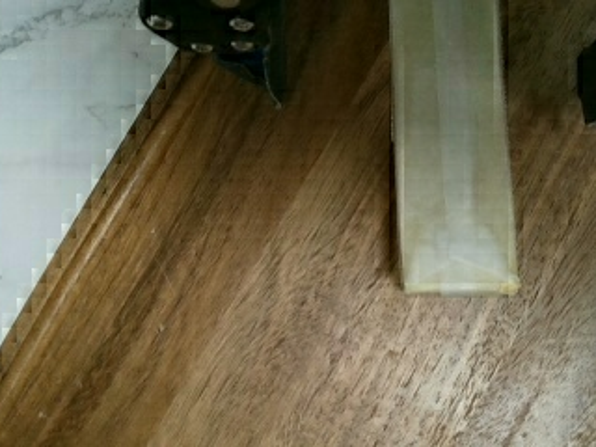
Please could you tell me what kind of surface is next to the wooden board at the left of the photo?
A white surface with grey, marble-like veins is next to the wooden board.
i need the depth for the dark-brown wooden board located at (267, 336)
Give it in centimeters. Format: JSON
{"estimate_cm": 20.2}
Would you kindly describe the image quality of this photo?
The photo is somewhat soft and low in resolution, with blocky, jagged edges in places.
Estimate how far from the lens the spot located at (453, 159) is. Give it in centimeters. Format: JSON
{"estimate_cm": 16.5}
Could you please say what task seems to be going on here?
The gripper seems to be positioned around a long, pale yellowish object, perhaps to pick it up or set it down.
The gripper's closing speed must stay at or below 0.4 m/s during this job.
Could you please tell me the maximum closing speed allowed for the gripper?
The gripper's maximum allowed closing speed is 0.4 m/s.
